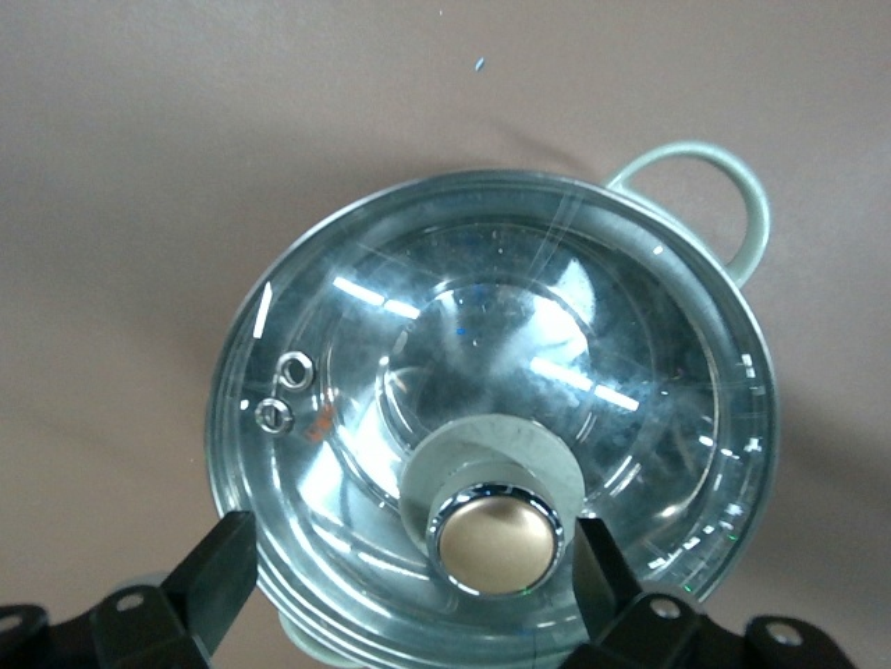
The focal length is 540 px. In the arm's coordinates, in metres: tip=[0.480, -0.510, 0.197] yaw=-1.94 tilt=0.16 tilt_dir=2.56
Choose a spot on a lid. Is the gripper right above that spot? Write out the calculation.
Lid: pixel (496, 298)
Spot straight below the gripper: (421, 507)
Gap right in the picture: about 0.031 m
Gap up in the picture: about 0.052 m
Picture right, in the arm's axes = (cos(yaw), sin(yaw)) = (cos(-1.94), sin(-1.94)) = (-0.361, -0.933)
Picture up, in the arm's axes = (-sin(yaw), cos(yaw)) = (0.933, -0.361)
Move = gap right * picture right + gap up * picture up = 0.031 * (-0.361, -0.933) + 0.052 * (0.933, -0.361) = (0.037, -0.048) m
New position = tip + move = (0.480, -0.510) + (0.037, -0.048) = (0.517, -0.558) m
Length of the move = sqrt(0.037^2 + (-0.048)^2) = 0.061 m
Lined up (within 0.02 m)? 0.061 >= 0.02, so no
